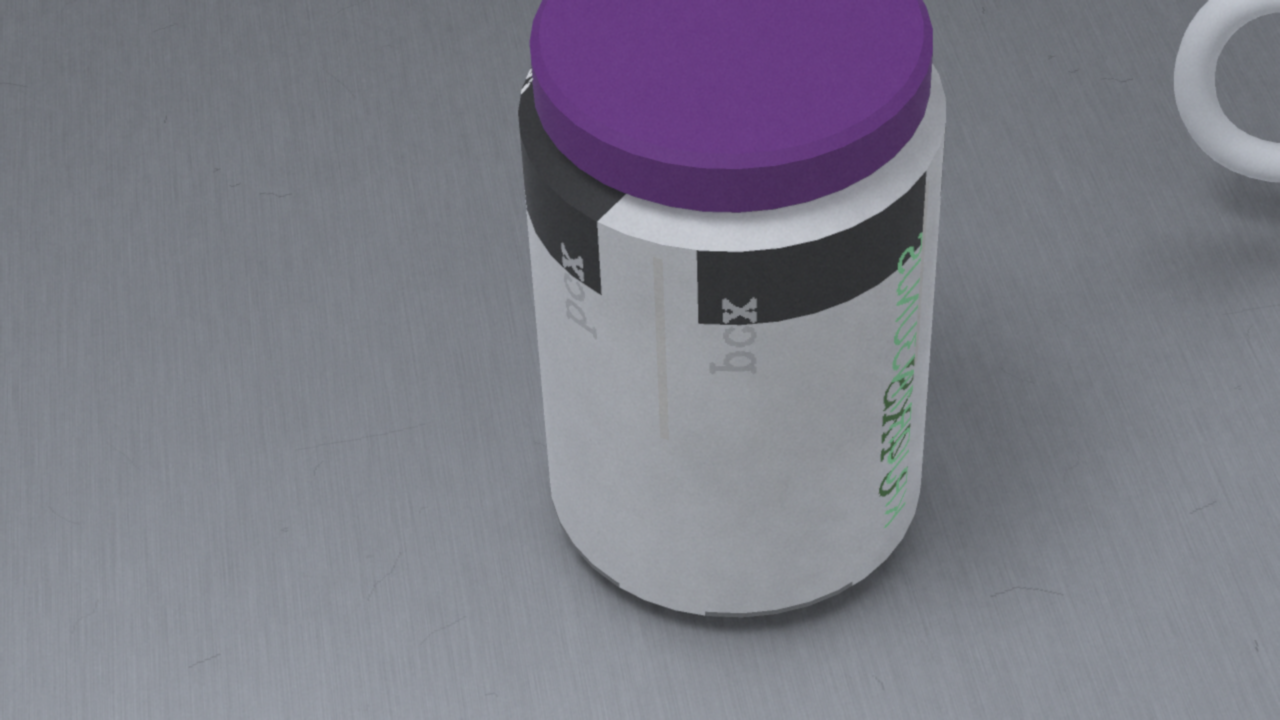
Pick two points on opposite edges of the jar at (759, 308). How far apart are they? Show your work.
Real size: about 8.4 cm
Opposite edges: (535, 308), (932, 308)
Size in pixels = 932 - 535 = 397 px
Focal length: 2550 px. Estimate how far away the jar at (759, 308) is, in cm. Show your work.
Depth = focal length * real size / size in pixels = 2550 * 8.4 / 397 = 54.0 cm
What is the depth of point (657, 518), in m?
0.551
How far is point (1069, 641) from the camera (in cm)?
56.9
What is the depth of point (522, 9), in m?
0.736
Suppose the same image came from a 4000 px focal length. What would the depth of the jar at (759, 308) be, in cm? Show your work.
Depth = focal length * real size / size in pixels = 4000 * 8.4 / 397 = 84.6 cm
